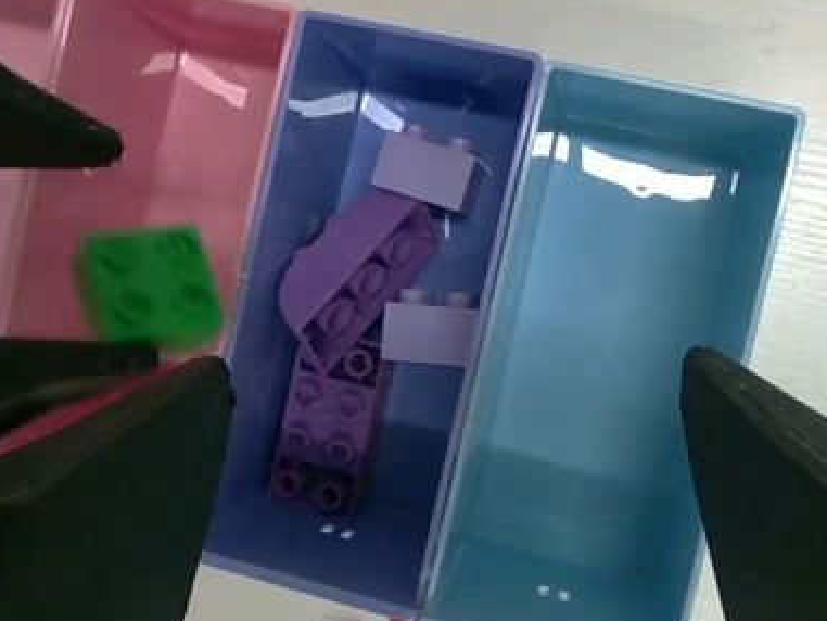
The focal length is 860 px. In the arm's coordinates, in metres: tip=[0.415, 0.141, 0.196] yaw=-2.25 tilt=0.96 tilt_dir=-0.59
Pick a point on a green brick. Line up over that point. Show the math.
Green brick: pixel (144, 281)
Spot straight below the gripper: (529, 349)
Gap right in the picture ≈ -0.094 m
Gap up in the picture ≈ 0.021 m
Picture right, in the arm's axes = (cos(yaw), sin(yaw)) = (cos(-2.25), sin(-2.25)) = (-0.628, -0.778)
Picture up, in the arm's axes = (-sin(yaw), cos(yaw)) = (0.778, -0.628)
Move = gap right * picture right + gap up * picture up = -0.094 * (-0.628, -0.778) + 0.021 * (0.778, -0.628) = (0.075, 0.060) m
Target = tip + move = (0.415, 0.141) + (0.075, 0.060) = (0.490, 0.201) m
Length of the move = sqrt(0.075^2 + 0.060^2) = 0.096 m
Already lined up (within 0.02 m)? 0.096 >= 0.02, so no
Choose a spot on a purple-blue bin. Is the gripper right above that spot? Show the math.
Purple-blue bin: pixel (365, 81)
Spot straight below the gripper: (529, 349)
Gap right in the picture ≈ -0.057 m
Gap up in the picture ≈ 0.098 m
Picture right, in the arm's axes = (cos(yaw), sin(yaw)) = (cos(-2.25), sin(-2.25)) = (-0.628, -0.778)
Picture up, in the arm's axes = (-sin(yaw), cos(yaw)) = (0.778, -0.628)
Move = gap right * picture right + gap up * picture up = -0.057 * (-0.628, -0.778) + 0.098 * (0.778, -0.628) = (0.112, -0.017) m
Target = tip + move = (0.415, 0.141) + (0.112, -0.017) = (0.527, 0.124) m
Length of the move = sqrt(0.112^2 + (-0.017)^2) = 0.113 m
Lined up (within 0.02 m)? 0.113 >= 0.02, so no
